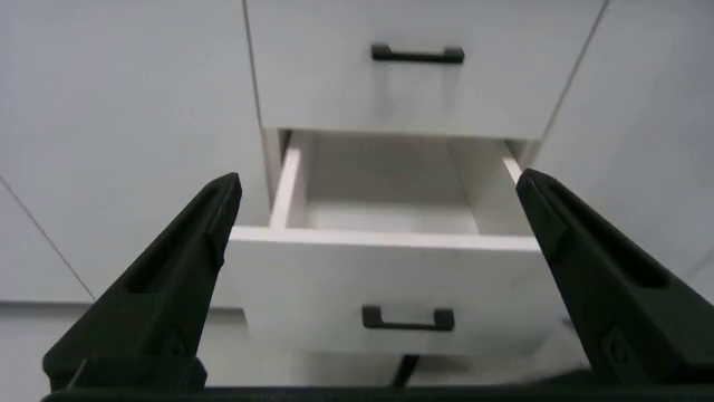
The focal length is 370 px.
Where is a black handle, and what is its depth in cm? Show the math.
Position in the image: (452, 56)
Edges: (371, 52), (464, 56)
Size in the image = sqrt((464 - 371)^2 + (56 - 52)^2) = 93 px
Real size: about 10.0 cm
Depth = focal length * real size / size in the image = 370 * 10.0 / 93 = 39.8 cm
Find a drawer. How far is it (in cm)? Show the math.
Position in the image: (328, 89)
Edges: (256, 69), (572, 69)
Size in the image = 572 - 256 = 316 px
Real size: about 36.5 cm
Depth = focal length * real size / size in the image = 370 * 36.5 / 316 = 42.7 cm
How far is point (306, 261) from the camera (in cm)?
32.4
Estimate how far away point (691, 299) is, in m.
0.076
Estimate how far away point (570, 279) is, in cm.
10.1
